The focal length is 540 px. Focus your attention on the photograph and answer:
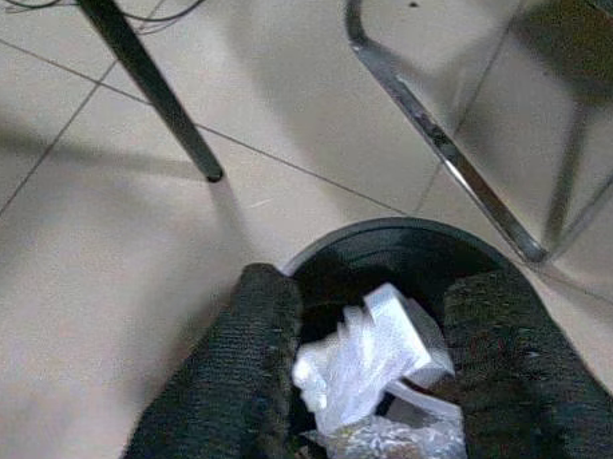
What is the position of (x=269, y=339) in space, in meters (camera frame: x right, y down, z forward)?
(-0.005, 0.015, 0.074)

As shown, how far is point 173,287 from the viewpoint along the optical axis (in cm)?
69.2

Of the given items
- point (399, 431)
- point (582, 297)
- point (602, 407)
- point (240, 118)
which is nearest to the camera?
point (602, 407)

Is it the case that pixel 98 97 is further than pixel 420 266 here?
Yes

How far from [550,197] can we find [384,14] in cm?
36.3

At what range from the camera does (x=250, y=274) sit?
0.093 m

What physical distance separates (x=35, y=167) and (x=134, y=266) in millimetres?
226

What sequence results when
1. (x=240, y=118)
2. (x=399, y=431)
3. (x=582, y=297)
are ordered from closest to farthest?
(x=399, y=431) < (x=582, y=297) < (x=240, y=118)

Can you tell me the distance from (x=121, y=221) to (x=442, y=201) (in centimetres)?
42.3

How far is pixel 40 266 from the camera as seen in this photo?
2.401 ft

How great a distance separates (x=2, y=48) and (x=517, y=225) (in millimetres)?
813

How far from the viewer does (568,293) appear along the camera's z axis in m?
0.624

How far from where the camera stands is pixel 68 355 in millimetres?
683

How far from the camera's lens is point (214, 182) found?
29.16 inches

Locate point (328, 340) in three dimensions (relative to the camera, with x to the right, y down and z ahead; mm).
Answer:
(22, 106, 513)

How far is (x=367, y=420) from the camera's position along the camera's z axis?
0.458 m

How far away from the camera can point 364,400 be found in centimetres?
45.0

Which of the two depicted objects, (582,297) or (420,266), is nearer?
(420,266)

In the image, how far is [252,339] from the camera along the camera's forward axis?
73 mm

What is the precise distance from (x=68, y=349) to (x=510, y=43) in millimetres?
718

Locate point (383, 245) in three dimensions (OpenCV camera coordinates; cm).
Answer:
(6.7, 1.4, 46.2)

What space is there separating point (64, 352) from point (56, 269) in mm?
111

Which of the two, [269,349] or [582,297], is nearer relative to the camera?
[269,349]
